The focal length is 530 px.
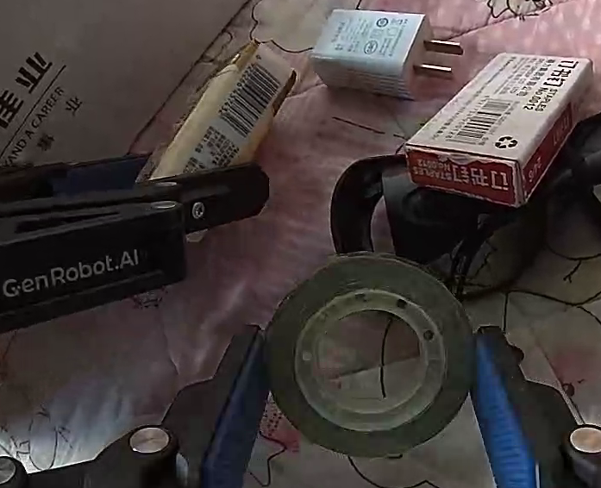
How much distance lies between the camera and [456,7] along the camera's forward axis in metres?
0.207

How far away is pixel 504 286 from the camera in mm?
161

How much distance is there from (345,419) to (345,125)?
0.128 m

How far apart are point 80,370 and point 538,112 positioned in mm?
213

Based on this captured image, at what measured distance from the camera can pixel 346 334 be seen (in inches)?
7.02

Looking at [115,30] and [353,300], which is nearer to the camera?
[353,300]

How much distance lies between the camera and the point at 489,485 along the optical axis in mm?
142

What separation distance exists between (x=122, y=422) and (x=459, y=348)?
0.154 m

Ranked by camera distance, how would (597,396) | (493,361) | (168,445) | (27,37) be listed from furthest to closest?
1. (27,37)
2. (597,396)
3. (493,361)
4. (168,445)

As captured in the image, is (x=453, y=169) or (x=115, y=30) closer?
(x=453, y=169)

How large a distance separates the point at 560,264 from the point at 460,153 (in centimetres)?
5.3

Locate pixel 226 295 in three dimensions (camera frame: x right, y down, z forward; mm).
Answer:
(-29, 20, 204)

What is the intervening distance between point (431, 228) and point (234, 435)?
0.311 feet

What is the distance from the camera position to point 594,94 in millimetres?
167

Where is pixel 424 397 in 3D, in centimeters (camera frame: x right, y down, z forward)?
(2.6, 3.4, 11.1)

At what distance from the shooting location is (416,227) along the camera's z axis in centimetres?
16.0

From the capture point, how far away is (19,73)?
0.192 meters

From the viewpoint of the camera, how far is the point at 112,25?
8.37 inches

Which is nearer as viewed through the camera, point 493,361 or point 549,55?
point 493,361

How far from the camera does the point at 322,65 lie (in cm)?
20.6

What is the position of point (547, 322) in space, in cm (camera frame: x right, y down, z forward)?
(7.6, 2.5, 15.1)

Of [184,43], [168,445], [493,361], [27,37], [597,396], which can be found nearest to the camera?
[168,445]
